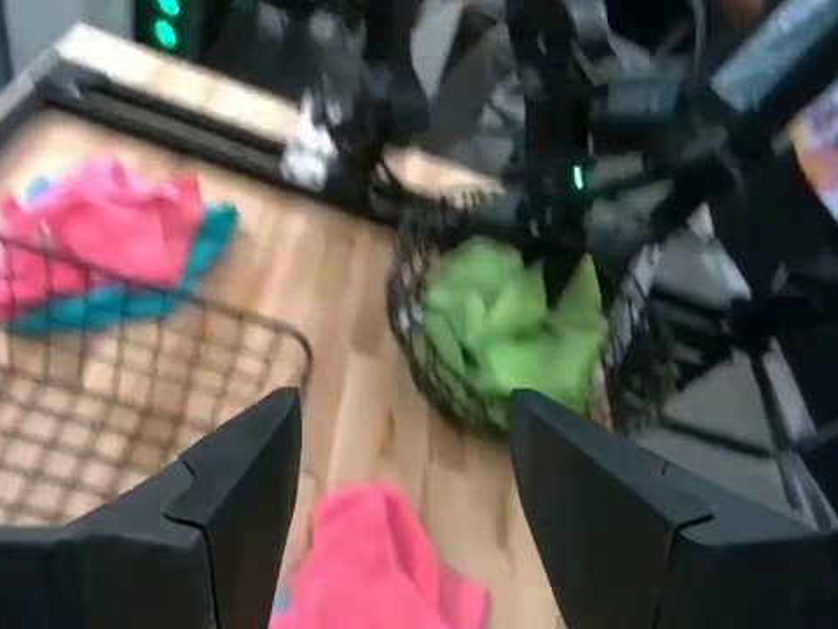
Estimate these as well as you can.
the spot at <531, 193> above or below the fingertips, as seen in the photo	above
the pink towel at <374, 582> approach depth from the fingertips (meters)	0.224
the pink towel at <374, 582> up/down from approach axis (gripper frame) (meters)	down: 0.265
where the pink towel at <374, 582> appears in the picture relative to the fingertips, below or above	below
